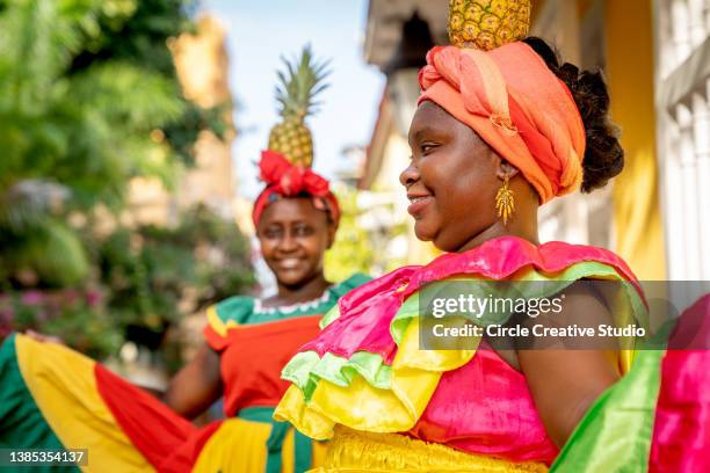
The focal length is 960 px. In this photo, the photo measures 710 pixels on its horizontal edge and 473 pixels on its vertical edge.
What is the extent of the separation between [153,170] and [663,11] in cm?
1106

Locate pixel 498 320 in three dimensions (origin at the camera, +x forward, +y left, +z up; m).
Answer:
(1.78, -0.26, -0.16)

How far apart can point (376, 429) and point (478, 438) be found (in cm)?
20

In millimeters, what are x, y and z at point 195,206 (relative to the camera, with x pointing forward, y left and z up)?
(17906, 2973, 551)

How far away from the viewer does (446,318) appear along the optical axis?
180 centimetres

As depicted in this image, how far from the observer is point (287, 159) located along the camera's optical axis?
12.2ft

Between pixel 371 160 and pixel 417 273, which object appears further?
pixel 371 160

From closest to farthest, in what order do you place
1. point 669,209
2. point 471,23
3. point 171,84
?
1. point 471,23
2. point 669,209
3. point 171,84

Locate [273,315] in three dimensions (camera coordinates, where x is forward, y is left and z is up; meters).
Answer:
(3.66, 0.31, -0.30)

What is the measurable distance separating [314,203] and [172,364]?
46.9 feet

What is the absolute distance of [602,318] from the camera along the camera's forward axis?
67.4 inches

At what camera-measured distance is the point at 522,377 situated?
1.80 m

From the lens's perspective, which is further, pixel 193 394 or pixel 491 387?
pixel 193 394

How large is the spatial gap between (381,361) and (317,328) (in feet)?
5.56

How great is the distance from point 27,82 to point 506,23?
10.5 meters

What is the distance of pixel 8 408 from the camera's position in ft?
10.3

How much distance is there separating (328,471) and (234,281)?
50.3ft

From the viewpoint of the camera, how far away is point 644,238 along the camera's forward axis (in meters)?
3.95

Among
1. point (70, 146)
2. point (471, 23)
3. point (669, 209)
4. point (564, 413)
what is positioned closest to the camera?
point (564, 413)

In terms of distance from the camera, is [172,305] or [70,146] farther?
[172,305]

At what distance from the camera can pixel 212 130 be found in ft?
54.6

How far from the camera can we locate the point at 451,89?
1948mm

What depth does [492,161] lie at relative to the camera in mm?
1911
